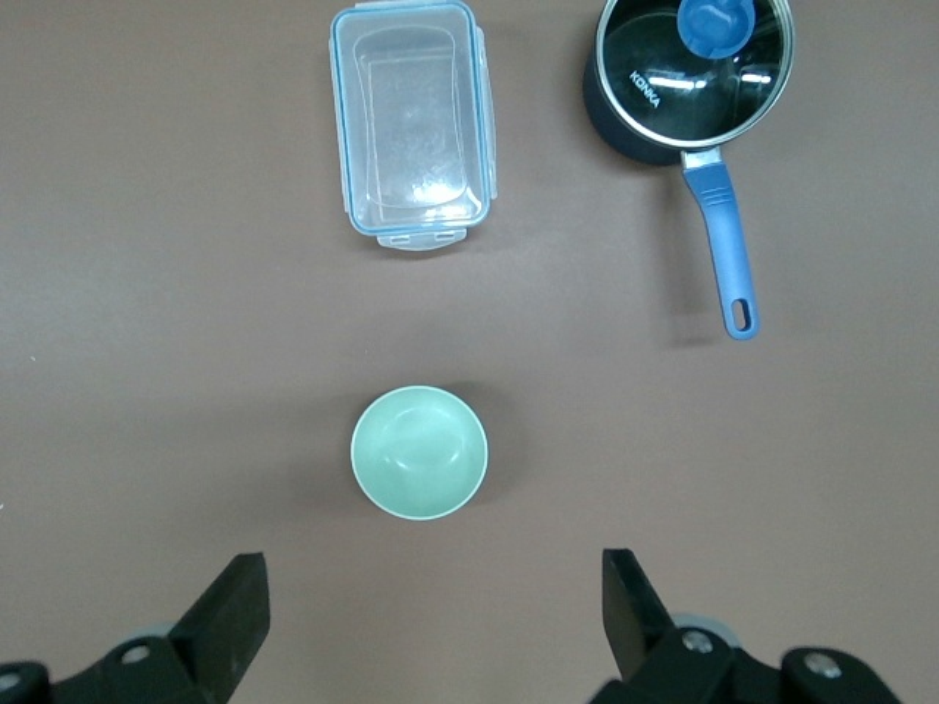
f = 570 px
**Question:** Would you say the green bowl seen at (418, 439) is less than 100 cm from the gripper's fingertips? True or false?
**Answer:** True

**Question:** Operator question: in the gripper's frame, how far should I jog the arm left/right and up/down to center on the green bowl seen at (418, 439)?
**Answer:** Left by 4.2 cm / down by 8.0 cm

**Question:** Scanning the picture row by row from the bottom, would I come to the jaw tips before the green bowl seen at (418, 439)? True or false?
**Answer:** True

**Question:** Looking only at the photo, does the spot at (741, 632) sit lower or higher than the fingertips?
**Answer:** Lower

